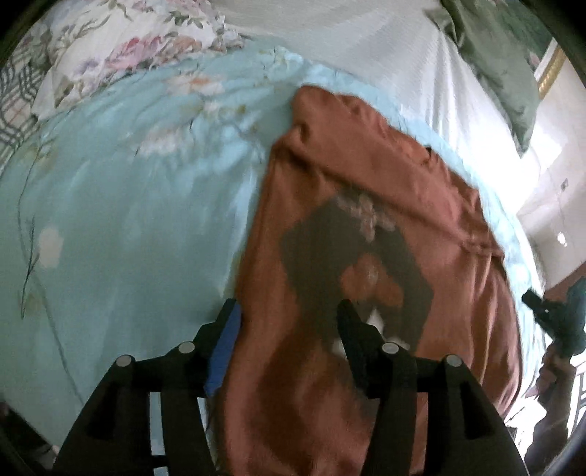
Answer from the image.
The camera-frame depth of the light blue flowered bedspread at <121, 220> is 13 cm.
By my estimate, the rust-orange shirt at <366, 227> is 21 cm from the camera.
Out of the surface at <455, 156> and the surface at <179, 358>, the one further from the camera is the surface at <455, 156>.
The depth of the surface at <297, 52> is 38 cm.
